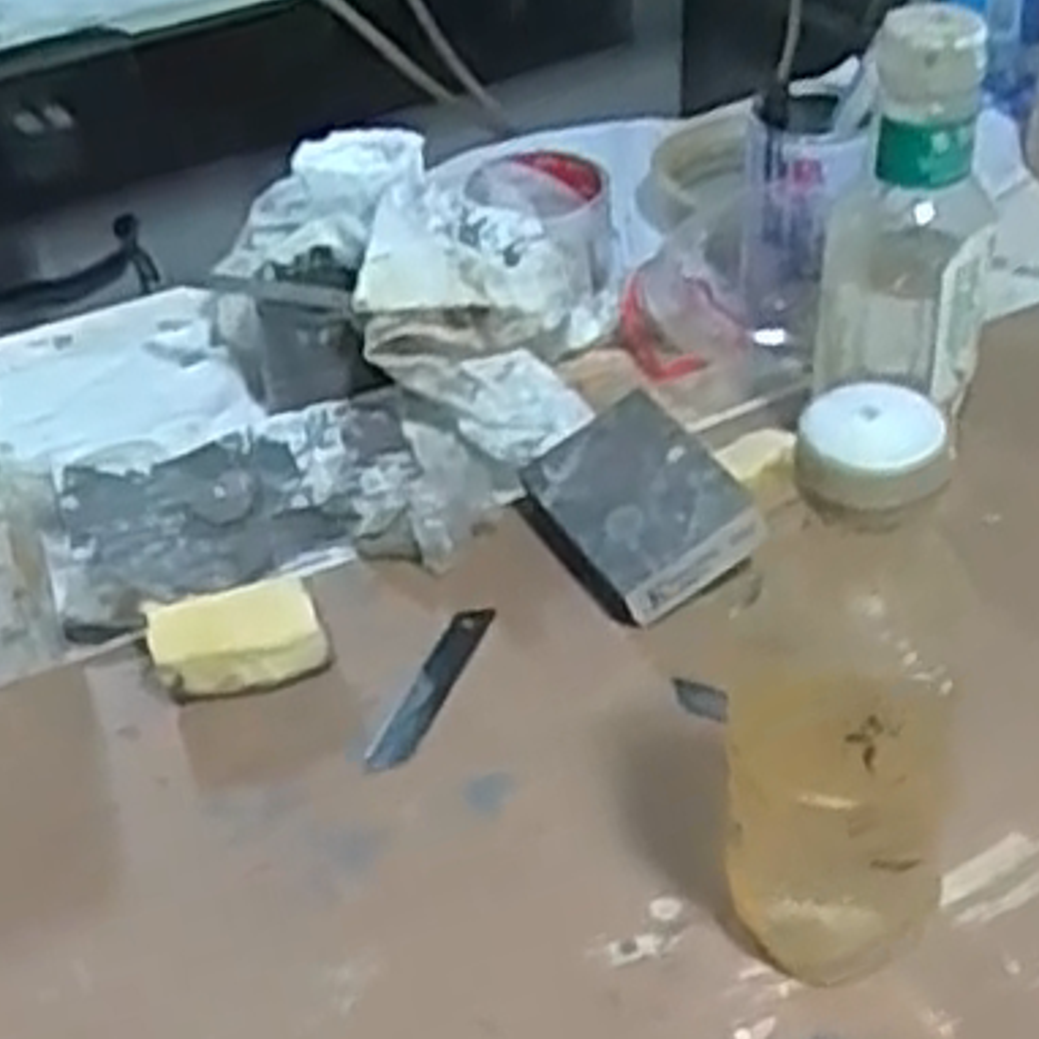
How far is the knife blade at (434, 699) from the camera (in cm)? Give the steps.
Endpoints: (481, 608), (378, 772)
True span ≈ 7.8 cm
Span in pixels = sqrt((481 - 378)^2 + (772 - 608)^2) = 194 px
Focal length ≈ 1680 px
Depth = focal length * true span / span in pixels = 1680 * 7.8 / 194 = 67.5 cm
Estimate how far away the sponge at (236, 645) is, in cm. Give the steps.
Endpoints: (149, 659), (322, 621)
True span ≈ 7.2 cm
Span in pixels = sqrt((322 - 149)^2 + (659 - 621)^2) = 177 px
Depth = focal length * true span / span in pixels = 1680 * 7.2 / 177 = 68.3 cm
